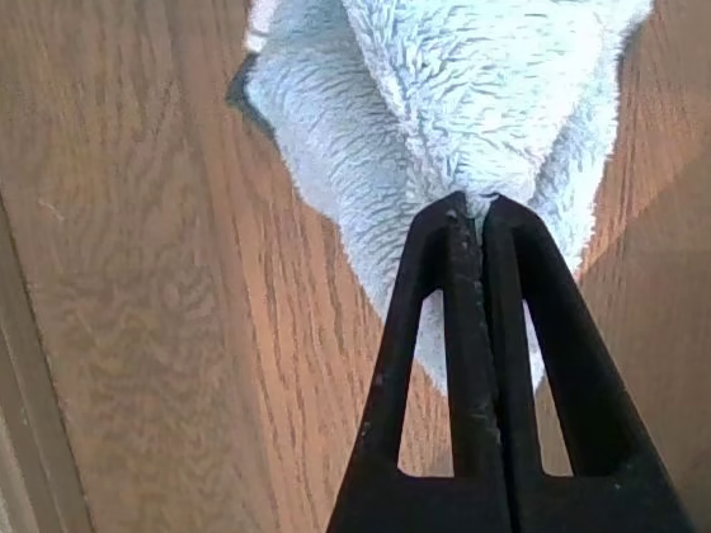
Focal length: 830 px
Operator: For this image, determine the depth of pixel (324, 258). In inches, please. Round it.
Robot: Roughly 20 in
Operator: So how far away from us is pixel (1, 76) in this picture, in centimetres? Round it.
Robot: Roughly 45 cm
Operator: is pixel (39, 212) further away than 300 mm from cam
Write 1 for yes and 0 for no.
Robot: 1
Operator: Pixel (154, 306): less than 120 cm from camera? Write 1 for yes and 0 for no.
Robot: 1
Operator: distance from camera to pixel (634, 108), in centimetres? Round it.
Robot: Roughly 44 cm
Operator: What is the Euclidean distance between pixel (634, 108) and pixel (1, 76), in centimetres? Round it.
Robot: Roughly 34 cm
